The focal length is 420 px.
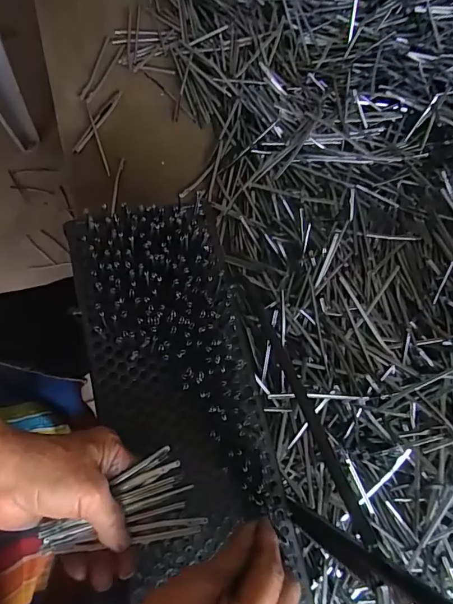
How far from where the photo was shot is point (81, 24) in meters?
0.549

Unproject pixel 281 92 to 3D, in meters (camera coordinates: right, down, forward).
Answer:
(0.071, -0.271, 0.548)

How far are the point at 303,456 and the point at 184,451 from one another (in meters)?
0.125

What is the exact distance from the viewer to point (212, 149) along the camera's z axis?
0.544 metres

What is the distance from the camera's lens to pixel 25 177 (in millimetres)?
1049

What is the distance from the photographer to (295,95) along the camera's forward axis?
55.1 cm

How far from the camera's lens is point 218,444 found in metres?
0.366

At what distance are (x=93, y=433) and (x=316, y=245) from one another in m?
0.302

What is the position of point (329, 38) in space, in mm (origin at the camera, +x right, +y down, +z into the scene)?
(144, -368, 592)

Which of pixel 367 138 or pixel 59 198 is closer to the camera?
pixel 367 138

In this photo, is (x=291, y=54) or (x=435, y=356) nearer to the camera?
(x=435, y=356)

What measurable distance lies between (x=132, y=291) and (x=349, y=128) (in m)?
0.369

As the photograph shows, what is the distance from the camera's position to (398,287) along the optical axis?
45.8cm

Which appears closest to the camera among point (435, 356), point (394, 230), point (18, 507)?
point (18, 507)

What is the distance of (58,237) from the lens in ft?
3.357

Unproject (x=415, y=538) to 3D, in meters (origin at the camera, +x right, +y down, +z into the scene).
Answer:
(0.172, 0.216, 0.387)

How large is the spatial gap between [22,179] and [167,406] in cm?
90.3

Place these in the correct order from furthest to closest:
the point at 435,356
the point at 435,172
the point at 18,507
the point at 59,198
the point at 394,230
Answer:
the point at 59,198 → the point at 435,172 → the point at 394,230 → the point at 435,356 → the point at 18,507

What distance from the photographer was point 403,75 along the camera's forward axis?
55.7 cm

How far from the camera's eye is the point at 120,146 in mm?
536

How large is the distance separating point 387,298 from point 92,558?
14.20 inches

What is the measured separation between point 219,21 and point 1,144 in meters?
0.738

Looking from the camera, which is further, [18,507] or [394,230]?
[394,230]
